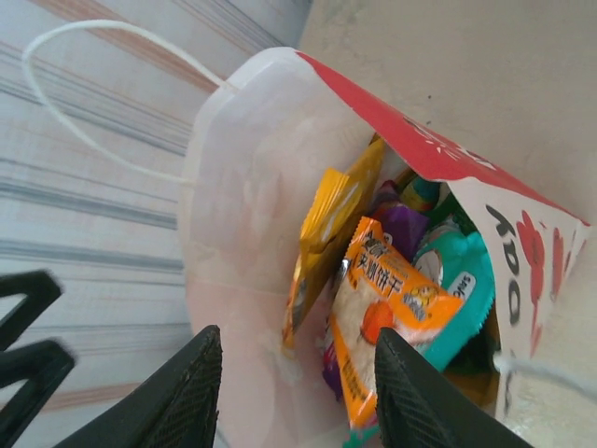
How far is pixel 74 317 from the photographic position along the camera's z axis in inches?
20.53

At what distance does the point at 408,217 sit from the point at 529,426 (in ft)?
0.763

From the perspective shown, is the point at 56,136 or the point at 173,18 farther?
the point at 173,18

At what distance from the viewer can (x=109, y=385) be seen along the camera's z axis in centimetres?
59.2

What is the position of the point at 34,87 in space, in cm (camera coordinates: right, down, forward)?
(-30.0, -15.4, 41.6)

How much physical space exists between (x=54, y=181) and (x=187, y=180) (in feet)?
1.024

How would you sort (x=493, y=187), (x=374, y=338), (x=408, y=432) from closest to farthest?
(x=408, y=432) → (x=493, y=187) → (x=374, y=338)

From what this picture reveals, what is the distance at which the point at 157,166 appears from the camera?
54.4 cm

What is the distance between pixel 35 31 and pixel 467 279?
0.496m

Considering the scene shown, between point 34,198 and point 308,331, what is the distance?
388 mm

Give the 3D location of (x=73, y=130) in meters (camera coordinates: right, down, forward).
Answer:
(-0.279, -0.114, 0.455)

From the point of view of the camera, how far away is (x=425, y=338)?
161 mm

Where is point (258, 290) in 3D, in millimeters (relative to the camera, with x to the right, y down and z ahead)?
(-29, 52, 280)

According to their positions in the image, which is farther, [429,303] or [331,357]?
[331,357]

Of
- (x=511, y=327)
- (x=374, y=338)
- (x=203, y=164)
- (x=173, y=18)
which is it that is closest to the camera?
(x=511, y=327)

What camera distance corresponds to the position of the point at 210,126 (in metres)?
0.255

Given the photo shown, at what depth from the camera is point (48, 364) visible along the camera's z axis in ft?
0.432

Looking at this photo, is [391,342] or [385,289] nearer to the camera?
[391,342]

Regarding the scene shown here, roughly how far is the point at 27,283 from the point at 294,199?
19.8 cm

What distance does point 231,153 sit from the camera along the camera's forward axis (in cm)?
26.9

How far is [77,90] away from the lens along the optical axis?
0.446 meters

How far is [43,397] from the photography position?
13.4 centimetres

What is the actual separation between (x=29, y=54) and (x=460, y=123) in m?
0.479
